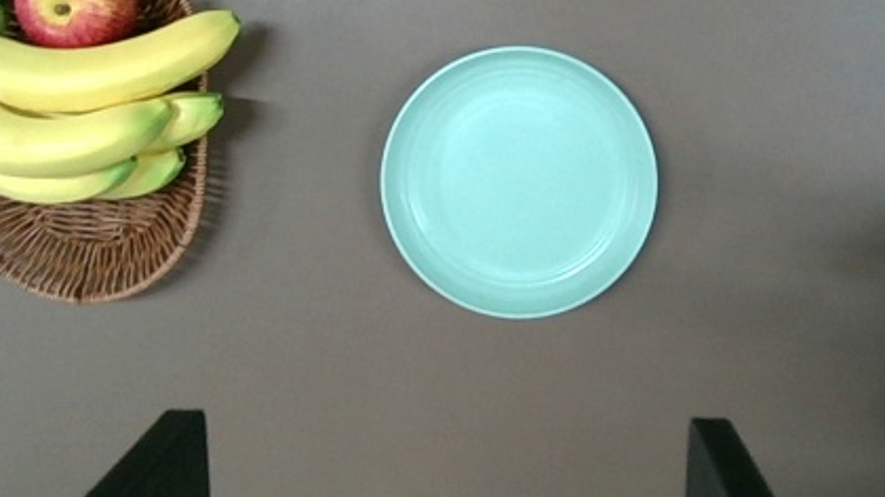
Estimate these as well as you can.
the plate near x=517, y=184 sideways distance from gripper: 0.02m right.
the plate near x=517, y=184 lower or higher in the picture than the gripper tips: Higher.
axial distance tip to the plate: 0.45m.
